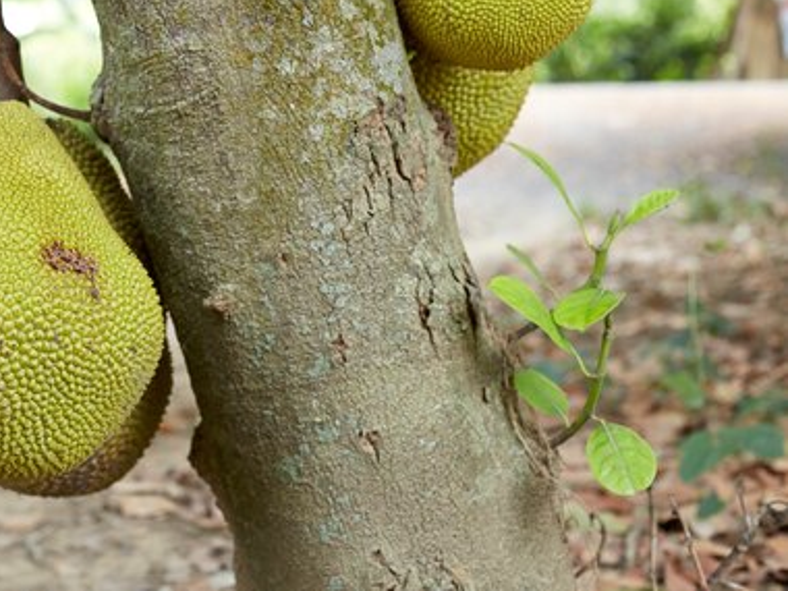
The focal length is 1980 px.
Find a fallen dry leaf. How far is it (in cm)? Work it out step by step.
Pixel: (144, 507)
Opposite edges: (108, 504), (181, 509)
Apparent size = sqrt((181 - 108)**2 + (509 - 504)**2) = 73 px
True size ~ 11.1 cm
Distance from the camera = focal length * true size / apparent size = 1980 * 11.1 / 73 = 301.1 cm
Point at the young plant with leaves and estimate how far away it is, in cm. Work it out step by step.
Pixel: (573, 322)
Opposite edges: (540, 156), (606, 488)
Apparent size = sqrt((606 - 540)**2 + (488 - 156)**2) = 338 px
True size ~ 38.6 cm
Distance from the camera = focal length * true size / apparent size = 1980 * 38.6 / 338 = 226.1 cm
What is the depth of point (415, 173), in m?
2.225
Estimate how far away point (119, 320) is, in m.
2.154
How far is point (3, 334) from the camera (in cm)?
211.9
